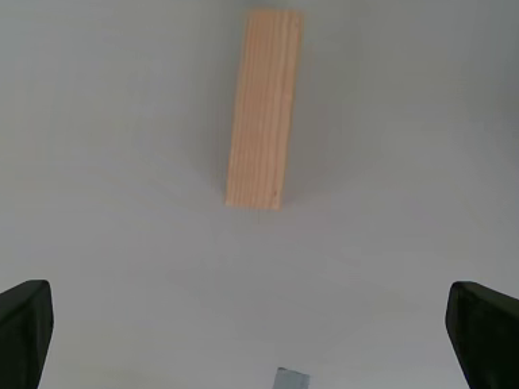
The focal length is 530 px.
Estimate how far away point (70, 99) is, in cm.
40.5
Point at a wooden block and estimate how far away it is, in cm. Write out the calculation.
Location: (273, 33)
Endpoints: (251, 206), (275, 9)
Apparent span = √((275 − 251)² + (206 − 9)²) = 198 px
True span ≈ 12.1 cm
Depth = focal length × true span / apparent span = 530 × 12.1 / 198 = 32.4 cm
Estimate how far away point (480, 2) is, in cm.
36.7
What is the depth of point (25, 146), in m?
0.411
